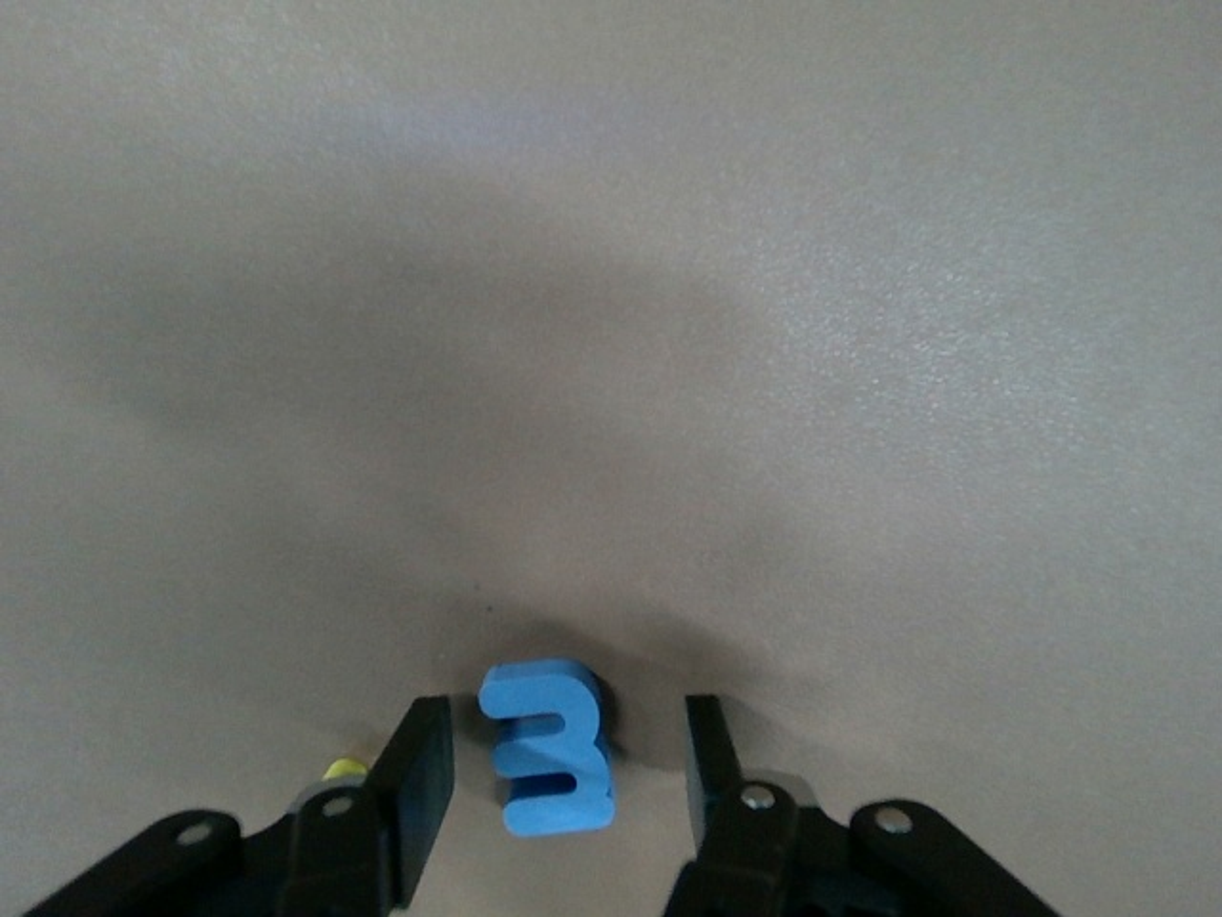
- the depth at the blue digit @ column 554, row 759? I need it in centimetres. Tell me briefly.
- 15.3 cm from the camera.
- Does the width of the blue digit @ column 554, row 759 exceed 4 cm?
- No.
- What is the length of the blue digit @ column 554, row 759 at its widest or tallest, whichever is longer? I need it in centimetres. Tell me briefly.
- Maybe 3.7 cm.
